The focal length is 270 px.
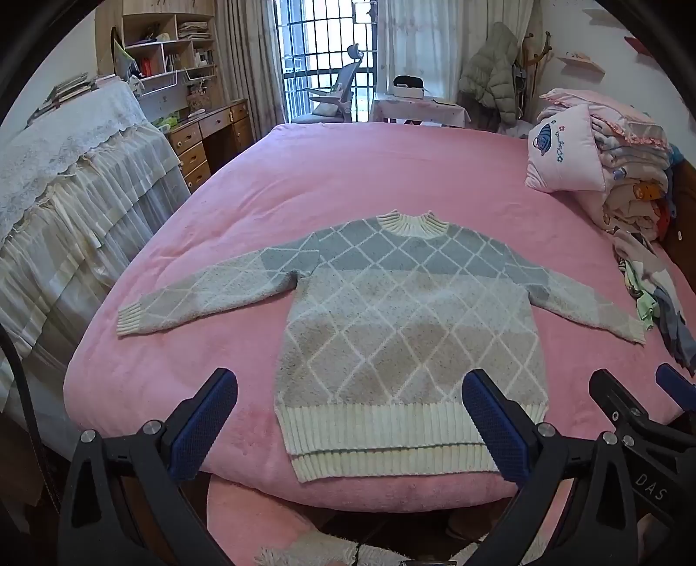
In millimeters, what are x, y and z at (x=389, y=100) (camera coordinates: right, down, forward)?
(294, -1328, 1451)

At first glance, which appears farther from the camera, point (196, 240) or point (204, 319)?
point (196, 240)

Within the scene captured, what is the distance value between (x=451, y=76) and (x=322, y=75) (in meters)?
1.17

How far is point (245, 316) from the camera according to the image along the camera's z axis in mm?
428

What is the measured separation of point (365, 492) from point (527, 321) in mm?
373

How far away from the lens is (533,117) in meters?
1.48

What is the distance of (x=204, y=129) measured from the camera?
141.2cm

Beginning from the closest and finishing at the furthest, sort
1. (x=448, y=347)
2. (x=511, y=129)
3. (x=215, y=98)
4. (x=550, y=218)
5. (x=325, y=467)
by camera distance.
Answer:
(x=325, y=467), (x=448, y=347), (x=550, y=218), (x=511, y=129), (x=215, y=98)

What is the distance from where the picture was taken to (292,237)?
0.57 metres

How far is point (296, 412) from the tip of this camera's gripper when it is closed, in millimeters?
222

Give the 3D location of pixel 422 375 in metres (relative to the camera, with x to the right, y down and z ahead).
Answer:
(0.106, 0.111, 0.352)

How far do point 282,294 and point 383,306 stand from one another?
17.4 cm

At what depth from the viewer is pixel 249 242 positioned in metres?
0.57

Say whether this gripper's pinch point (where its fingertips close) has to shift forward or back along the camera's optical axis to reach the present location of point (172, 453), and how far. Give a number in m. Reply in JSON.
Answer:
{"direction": "back", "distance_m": 0.072}

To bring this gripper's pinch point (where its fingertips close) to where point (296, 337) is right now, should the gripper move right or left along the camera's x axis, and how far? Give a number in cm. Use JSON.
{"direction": "left", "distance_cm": 7.2}

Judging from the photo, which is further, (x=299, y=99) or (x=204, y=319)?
(x=299, y=99)

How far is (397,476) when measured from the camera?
262 mm

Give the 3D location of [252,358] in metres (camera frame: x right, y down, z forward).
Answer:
(-0.139, 0.093, 0.376)

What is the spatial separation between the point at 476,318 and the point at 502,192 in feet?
1.97

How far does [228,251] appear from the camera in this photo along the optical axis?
547 mm

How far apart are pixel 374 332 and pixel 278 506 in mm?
295

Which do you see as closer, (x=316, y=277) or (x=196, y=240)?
(x=316, y=277)

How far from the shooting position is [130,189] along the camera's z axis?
84.5 centimetres

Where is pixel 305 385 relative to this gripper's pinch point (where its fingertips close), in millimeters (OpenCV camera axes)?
(-54, 83, 207)

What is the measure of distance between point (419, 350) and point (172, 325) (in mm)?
421

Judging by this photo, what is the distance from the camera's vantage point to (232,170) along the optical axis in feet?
2.86

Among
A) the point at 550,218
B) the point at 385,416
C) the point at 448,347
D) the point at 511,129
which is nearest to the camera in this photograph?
the point at 385,416
